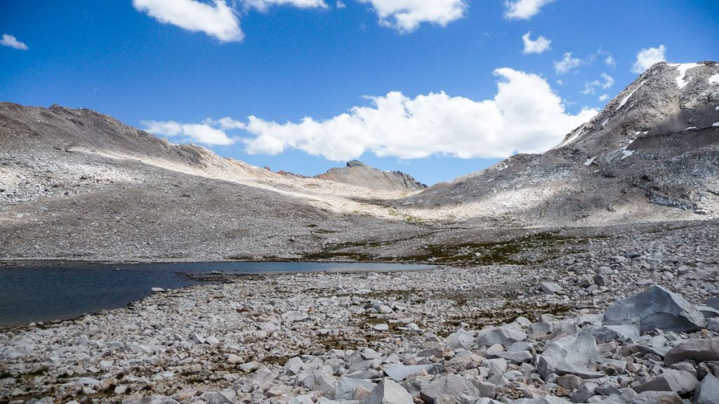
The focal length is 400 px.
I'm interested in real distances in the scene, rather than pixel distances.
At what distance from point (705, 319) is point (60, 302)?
3270cm

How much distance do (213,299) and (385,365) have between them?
57.7 feet

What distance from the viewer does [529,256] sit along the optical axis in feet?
143

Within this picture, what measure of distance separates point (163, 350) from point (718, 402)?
15358mm

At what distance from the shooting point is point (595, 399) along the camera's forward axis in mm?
7438

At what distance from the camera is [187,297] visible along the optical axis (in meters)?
27.1

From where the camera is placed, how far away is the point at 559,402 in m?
7.18

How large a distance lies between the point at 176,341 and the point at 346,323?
7.08 metres

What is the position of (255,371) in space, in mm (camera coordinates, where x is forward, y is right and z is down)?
(12500, -3270, 5354)

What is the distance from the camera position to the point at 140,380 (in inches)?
469

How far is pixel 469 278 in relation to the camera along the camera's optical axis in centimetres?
3122

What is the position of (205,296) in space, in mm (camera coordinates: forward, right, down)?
(27016, -10516, 6444)

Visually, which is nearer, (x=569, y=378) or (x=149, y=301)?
(x=569, y=378)

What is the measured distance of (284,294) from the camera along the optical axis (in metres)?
26.6

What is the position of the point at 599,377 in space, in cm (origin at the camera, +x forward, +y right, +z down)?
(866, 526, 385)

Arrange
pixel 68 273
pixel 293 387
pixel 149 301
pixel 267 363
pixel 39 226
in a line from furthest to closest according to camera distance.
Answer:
1. pixel 39 226
2. pixel 68 273
3. pixel 149 301
4. pixel 267 363
5. pixel 293 387

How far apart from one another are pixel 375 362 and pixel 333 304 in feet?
36.8

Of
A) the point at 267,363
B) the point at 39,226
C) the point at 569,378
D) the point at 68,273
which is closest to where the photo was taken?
the point at 569,378

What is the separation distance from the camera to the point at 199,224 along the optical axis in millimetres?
74125

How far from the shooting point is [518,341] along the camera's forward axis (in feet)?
37.7

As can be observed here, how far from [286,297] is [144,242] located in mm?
46311

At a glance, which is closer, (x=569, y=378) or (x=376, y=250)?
(x=569, y=378)

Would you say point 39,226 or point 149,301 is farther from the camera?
point 39,226
